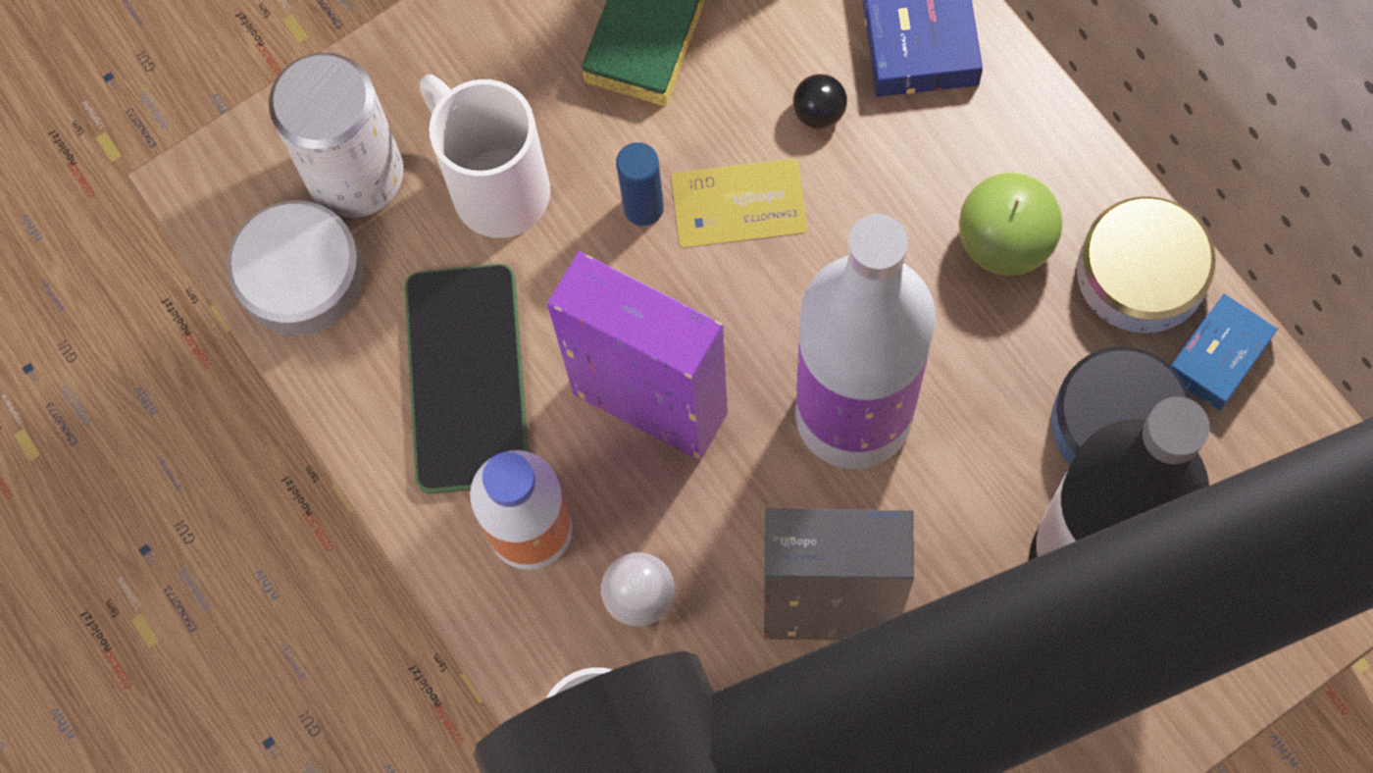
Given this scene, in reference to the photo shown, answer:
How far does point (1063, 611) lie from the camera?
0.780 meters

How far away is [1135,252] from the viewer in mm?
1353

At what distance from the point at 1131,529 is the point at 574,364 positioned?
0.550 m

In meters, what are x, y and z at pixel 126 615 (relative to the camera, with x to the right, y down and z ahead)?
(-0.550, 0.225, 2.070)

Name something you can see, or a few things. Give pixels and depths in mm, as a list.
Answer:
- card [738,202]: 1410 mm

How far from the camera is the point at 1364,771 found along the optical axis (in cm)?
198.3

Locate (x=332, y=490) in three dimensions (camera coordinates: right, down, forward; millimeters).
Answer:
(-352, 104, 2101)

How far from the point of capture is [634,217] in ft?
4.575

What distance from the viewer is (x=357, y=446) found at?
136.8 cm

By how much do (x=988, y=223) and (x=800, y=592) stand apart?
297mm

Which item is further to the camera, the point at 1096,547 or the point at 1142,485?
the point at 1142,485

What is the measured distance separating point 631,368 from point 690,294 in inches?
6.50

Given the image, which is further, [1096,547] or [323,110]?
[323,110]

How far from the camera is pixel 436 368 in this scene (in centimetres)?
137.4

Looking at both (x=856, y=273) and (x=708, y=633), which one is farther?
(x=708, y=633)

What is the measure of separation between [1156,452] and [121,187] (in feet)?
4.740

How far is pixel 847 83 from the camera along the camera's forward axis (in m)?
1.434

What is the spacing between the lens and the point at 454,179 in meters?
1.329
